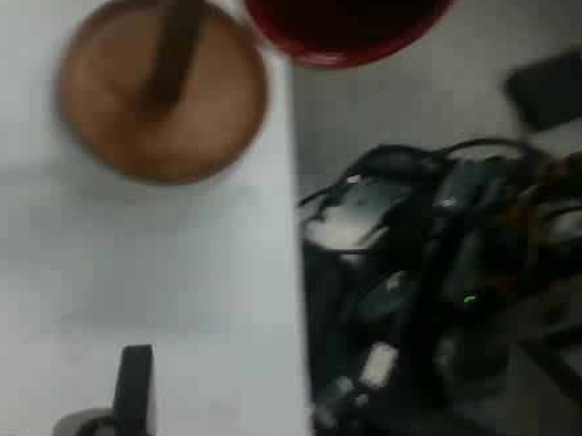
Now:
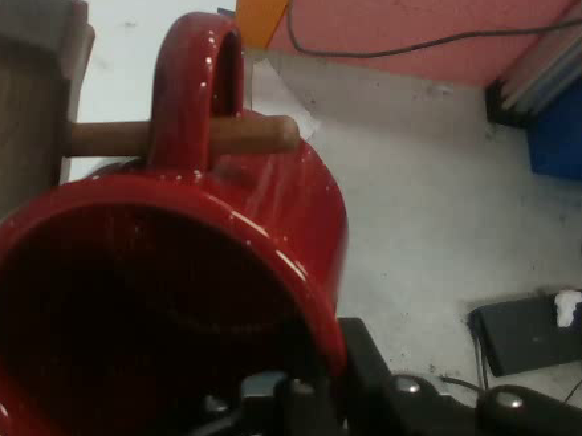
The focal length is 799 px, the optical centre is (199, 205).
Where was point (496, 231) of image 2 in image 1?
[521, 3]
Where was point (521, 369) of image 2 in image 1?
[554, 123]
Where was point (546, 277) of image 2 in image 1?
[572, 39]
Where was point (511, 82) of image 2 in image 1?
out of view
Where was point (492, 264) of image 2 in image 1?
[521, 34]
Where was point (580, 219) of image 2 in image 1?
out of view
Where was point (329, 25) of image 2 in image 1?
out of view
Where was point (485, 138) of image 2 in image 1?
out of view
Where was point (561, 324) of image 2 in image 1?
out of view
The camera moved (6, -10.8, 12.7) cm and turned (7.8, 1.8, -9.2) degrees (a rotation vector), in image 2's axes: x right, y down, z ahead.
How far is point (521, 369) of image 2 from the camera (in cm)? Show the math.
Match in image 1: (554, 123)
Lens distortion: small
With the camera's turn undone = (554, 123) rotated by (-7.8, -1.8, 9.2) degrees = (524, 287)
Disparity in y = 287 - 369 = -82 px
Pixels from centre = 287 - 205 = 82 px
Depth = (focal length · move down - pixels from centre · move ahead) / disparity = (799 · (-10.8) - 82 · 12.7) / (-82) = (-8629.2 - 1041.4) / (-82) = -9670.6 / (-82) = 117.9 cm
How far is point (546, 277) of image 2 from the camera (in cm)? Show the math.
Match in image 1: (572, 39)
Lens distortion: small
With the camera's turn undone = (572, 39) rotated by (-7.8, -1.8, 9.2) degrees = (550, 209)
Disparity in y = 209 - 277 = -68 px
Pixels from centre = 209 - 205 = 4 px
Depth = (focal length · move down - pixels from centre · move ahead) / disparity = (799 · (-10.8) - 4 · 12.7) / (-68) = (-8629.2 - 50.8) / (-68) = -8680 / (-68) = 127.6 cm
